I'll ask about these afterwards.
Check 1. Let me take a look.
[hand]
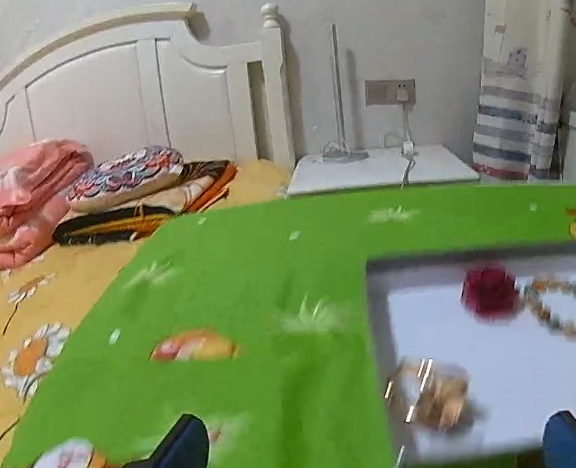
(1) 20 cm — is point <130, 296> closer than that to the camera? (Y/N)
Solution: N
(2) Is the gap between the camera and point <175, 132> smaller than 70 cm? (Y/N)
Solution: N
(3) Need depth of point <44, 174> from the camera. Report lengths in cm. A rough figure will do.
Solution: 122 cm from the camera.
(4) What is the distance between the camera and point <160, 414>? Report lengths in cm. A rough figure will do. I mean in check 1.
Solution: It's 23 cm away.
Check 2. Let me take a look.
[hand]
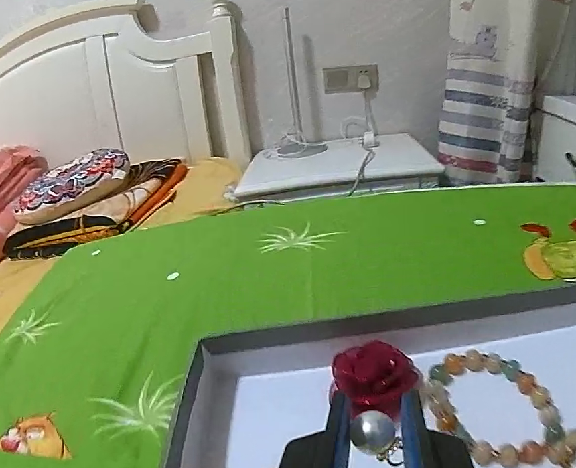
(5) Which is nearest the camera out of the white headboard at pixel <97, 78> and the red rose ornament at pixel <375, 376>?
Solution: The red rose ornament sits closer.
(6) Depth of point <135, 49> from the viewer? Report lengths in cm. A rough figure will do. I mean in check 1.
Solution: Maybe 133 cm.
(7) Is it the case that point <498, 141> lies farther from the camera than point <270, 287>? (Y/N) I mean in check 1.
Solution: Y
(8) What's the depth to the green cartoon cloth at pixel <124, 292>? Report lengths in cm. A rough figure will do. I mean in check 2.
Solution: Looks like 34 cm.
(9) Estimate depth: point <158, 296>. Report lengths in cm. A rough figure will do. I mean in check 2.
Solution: The depth is 32 cm.
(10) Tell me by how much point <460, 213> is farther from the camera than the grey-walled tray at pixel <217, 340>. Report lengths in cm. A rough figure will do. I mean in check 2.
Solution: 15 cm more distance.
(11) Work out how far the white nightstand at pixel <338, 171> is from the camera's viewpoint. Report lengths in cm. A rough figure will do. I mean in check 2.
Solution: I'd say 104 cm.
